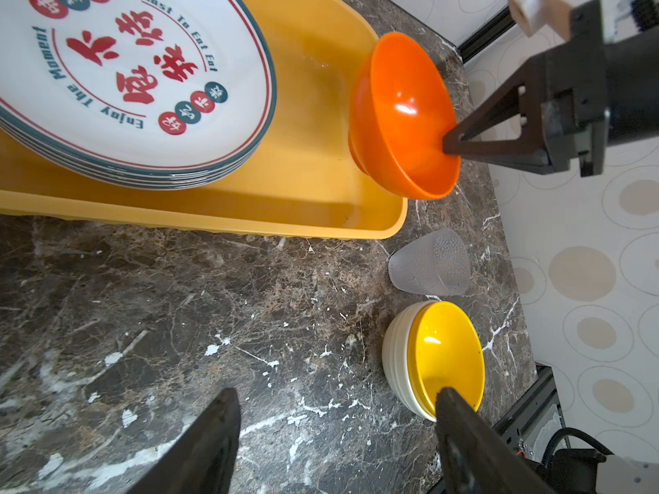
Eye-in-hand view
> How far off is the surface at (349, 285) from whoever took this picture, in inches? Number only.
13
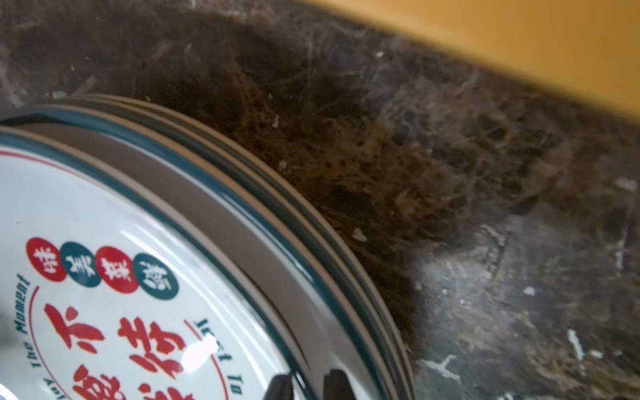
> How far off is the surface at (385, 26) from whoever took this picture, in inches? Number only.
4
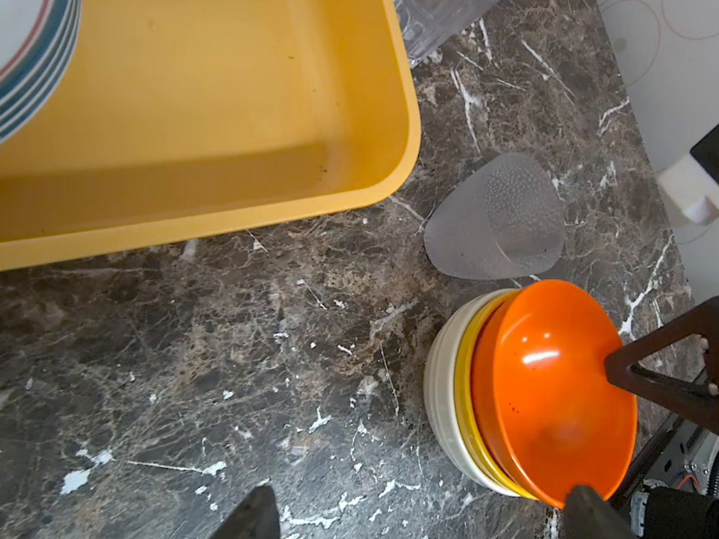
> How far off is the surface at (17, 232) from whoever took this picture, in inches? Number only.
8
